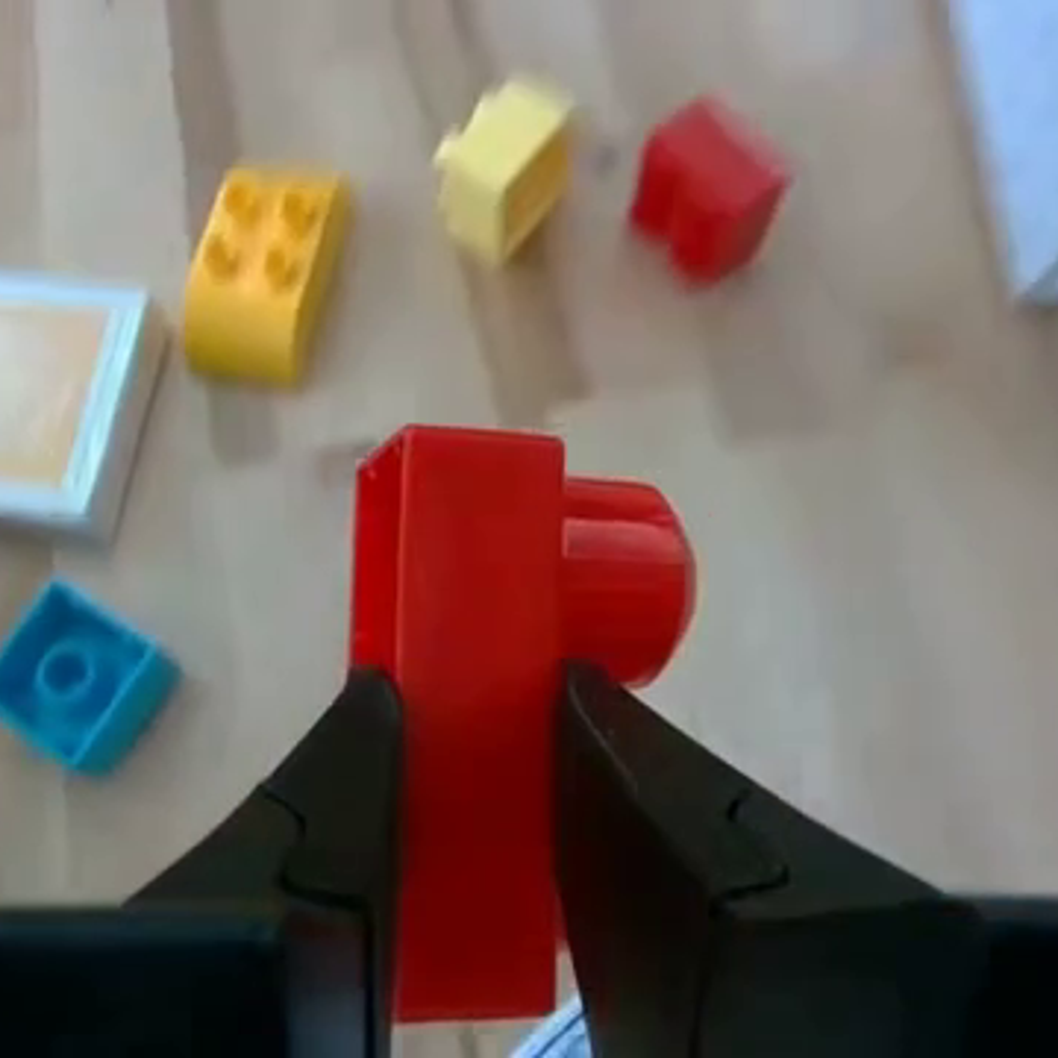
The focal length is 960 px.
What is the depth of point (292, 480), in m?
0.251
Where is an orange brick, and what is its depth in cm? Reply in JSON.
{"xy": [257, 277], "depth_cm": 24.9}
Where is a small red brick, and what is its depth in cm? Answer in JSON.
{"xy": [706, 186], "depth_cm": 23.1}
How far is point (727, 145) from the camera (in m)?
0.233
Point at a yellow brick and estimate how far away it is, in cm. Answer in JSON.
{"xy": [504, 168], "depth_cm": 23.8}
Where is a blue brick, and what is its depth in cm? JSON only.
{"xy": [74, 674], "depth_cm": 22.3}
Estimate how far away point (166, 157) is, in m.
0.290
